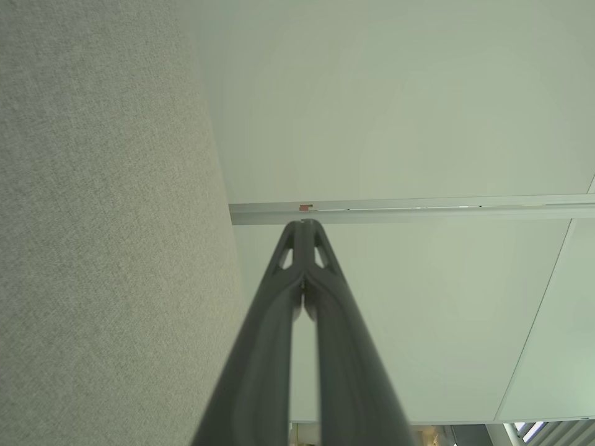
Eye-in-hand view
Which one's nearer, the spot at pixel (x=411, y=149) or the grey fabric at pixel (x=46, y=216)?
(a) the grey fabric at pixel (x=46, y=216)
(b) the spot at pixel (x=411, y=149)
(a)
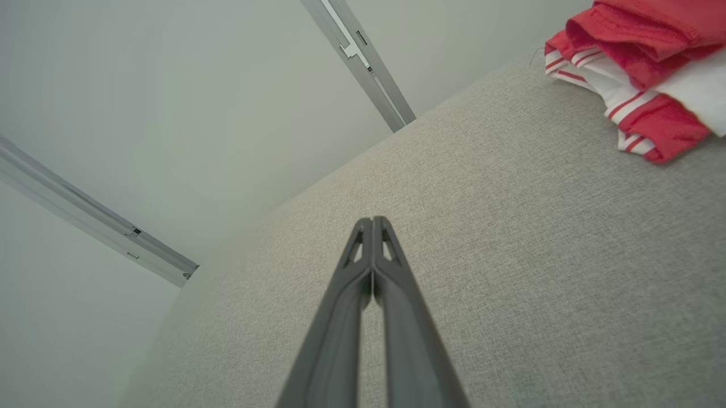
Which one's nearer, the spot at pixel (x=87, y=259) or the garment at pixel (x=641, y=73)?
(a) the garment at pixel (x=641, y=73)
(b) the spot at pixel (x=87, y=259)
(a)
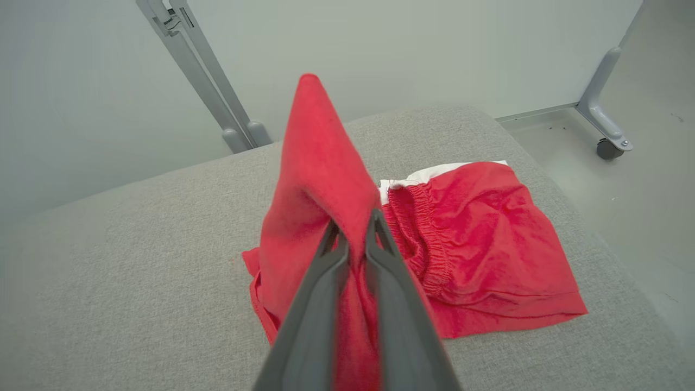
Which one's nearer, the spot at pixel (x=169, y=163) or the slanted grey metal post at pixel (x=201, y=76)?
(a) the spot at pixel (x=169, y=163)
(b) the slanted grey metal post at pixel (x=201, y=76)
(b)
